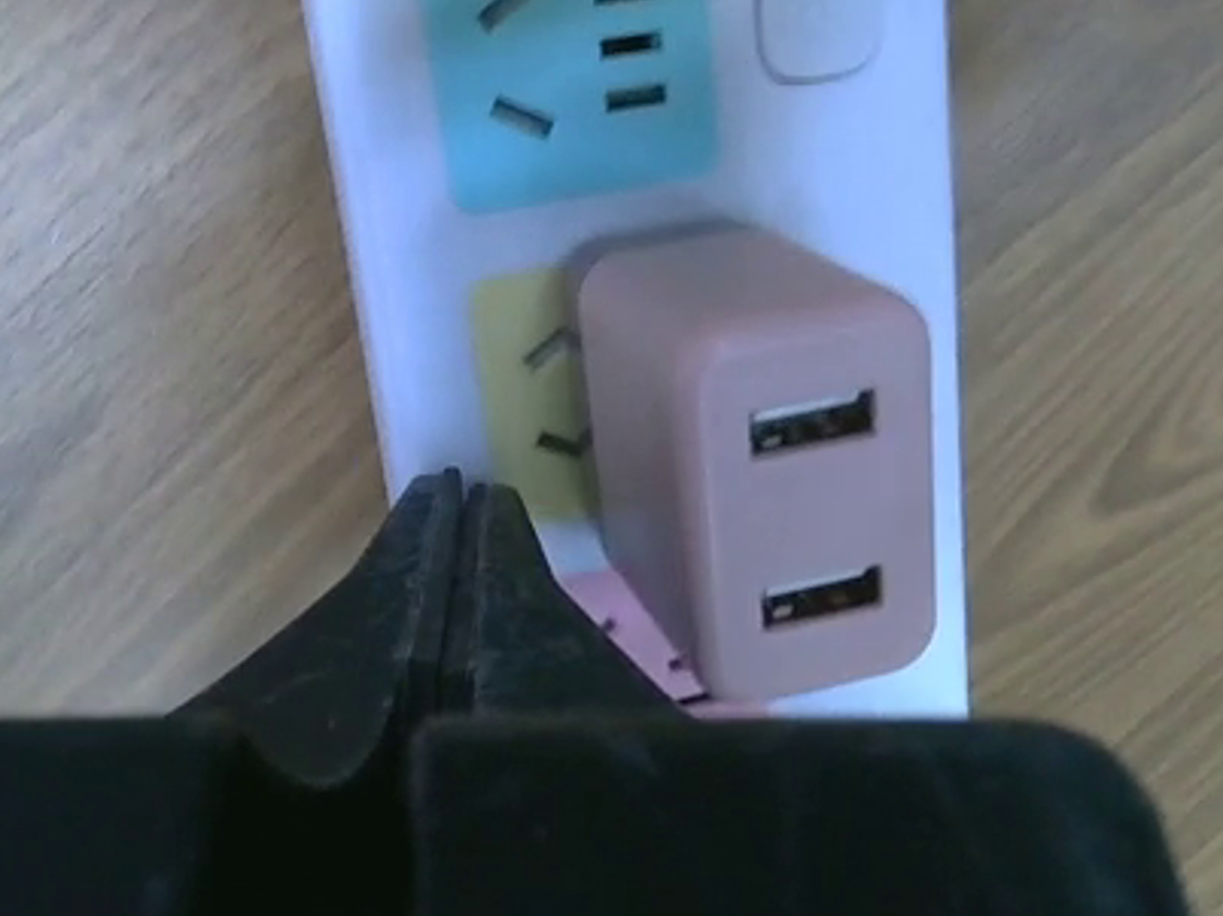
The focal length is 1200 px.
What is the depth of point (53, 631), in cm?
17.6
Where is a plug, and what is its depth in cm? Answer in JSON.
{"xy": [759, 381], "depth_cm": 10.5}
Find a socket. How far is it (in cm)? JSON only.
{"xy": [570, 50], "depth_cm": 13.5}
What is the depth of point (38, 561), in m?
0.173
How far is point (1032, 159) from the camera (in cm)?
18.8
